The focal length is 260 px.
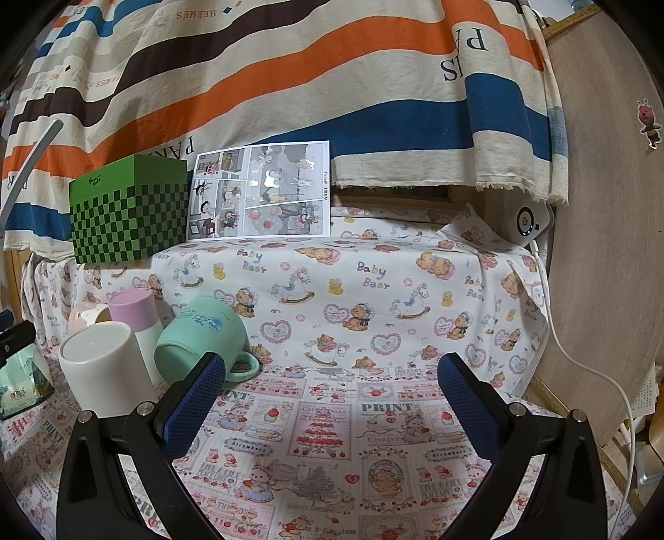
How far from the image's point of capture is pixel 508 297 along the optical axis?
0.886ft

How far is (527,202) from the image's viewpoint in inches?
10.74

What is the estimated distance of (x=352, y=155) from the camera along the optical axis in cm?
33.0

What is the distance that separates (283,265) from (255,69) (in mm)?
333

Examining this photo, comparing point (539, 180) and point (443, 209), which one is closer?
point (539, 180)

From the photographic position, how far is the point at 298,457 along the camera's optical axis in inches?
6.88

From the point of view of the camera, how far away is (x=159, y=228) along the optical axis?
0.284 meters

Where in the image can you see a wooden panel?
(602,249)

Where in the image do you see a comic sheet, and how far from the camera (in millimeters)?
(262, 191), 357 millimeters

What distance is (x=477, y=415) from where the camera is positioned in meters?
0.068

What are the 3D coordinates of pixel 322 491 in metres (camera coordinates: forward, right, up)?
(0.143, -0.007, -0.158)

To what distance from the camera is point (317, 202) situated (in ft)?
1.192

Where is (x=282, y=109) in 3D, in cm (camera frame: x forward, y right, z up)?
(34.0, -7.9, 27.4)

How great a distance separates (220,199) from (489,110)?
37.3 cm

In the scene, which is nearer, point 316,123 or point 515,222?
point 515,222

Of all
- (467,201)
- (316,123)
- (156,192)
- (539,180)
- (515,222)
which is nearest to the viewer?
(539,180)

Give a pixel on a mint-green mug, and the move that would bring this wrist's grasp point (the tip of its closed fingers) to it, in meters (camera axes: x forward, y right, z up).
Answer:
(199, 336), offset (0.093, -0.130, -0.019)

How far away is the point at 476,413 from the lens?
0.226ft

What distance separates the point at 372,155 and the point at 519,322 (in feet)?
1.006

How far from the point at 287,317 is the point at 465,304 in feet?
0.702
